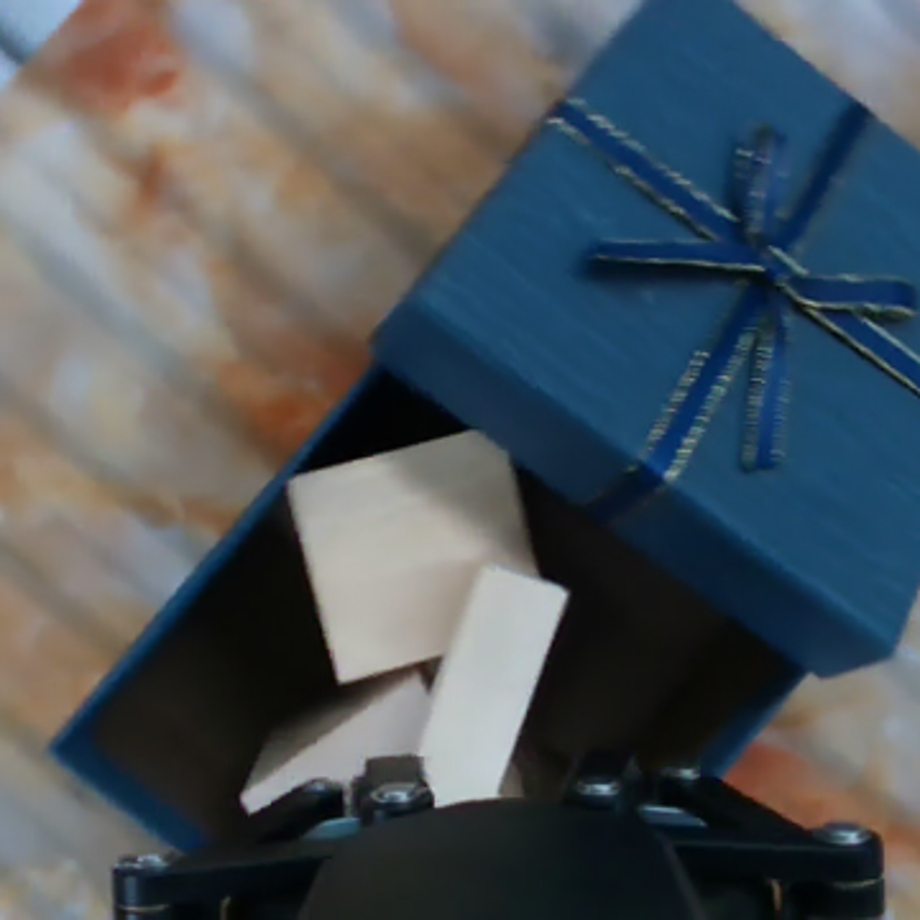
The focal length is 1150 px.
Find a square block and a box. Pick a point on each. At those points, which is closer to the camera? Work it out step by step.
Square block: at (407, 514), depth ≈ 31.6 cm
Box: at (550, 341), depth ≈ 28.4 cm
Comparison: 28.4 < 31.6
Closer: box
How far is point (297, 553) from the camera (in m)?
0.372
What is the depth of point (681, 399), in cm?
29.1
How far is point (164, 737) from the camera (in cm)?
37.3
